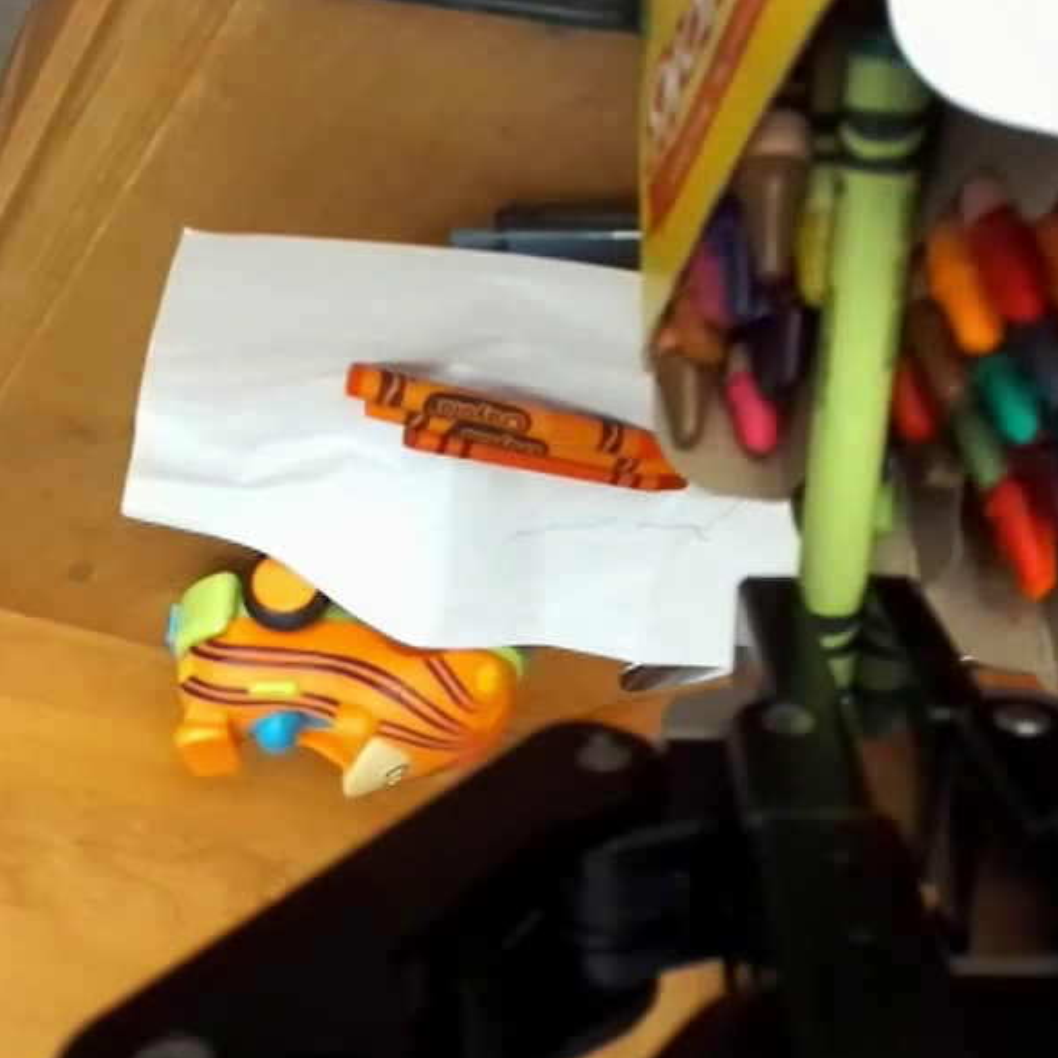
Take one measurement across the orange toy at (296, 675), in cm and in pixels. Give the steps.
Actual span: about 11.2 cm
Endpoints: (177, 659), (510, 704)
Span in the image = sqrt((510 - 177)^2 + (704 - 659)^2) = 336 px
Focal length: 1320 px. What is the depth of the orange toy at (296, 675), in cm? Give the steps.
Depth = focal length * actual span / span in the image = 1320 * 11.2 / 336 = 44.0 cm
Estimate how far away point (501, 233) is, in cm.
28.1
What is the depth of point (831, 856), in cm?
9.8
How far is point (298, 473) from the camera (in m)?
0.390
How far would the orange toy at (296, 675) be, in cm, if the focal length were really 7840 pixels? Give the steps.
Depth = focal length * actual span / span in the image = 7840 * 11.2 / 336 = 261.3 cm
